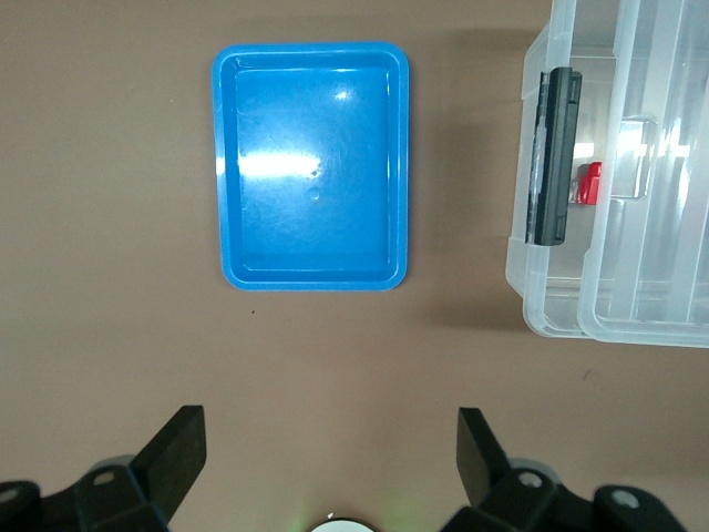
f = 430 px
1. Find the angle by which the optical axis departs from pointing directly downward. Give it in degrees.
roughly 10°
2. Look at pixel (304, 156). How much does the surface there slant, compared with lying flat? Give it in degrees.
roughly 0°
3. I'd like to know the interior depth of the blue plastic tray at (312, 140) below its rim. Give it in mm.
roughly 29 mm
